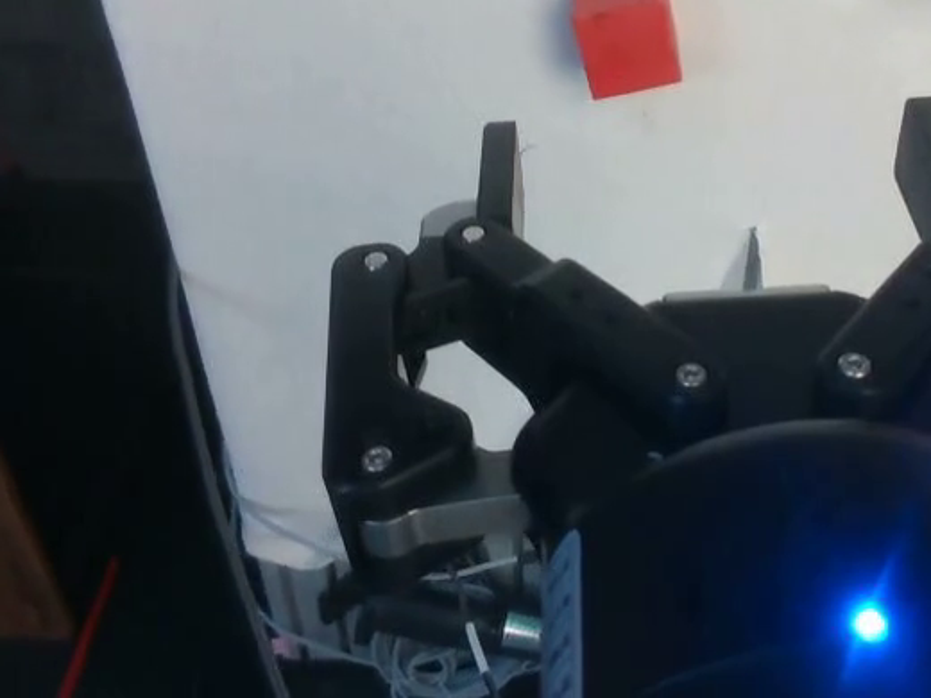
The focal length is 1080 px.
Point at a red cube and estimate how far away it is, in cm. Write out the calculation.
Pixel: (627, 27)
Edges: (575, 41), (673, 20)
Size in the image = √((673 − 575)² + (41 − 20)²) = 100 px
Actual size ≈ 5.1 cm
Depth = focal length × actual size / size in the image = 1080 × 5.1 / 100 = 55.1 cm
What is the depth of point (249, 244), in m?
0.716
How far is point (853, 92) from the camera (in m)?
0.636
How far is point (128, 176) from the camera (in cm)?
160.5
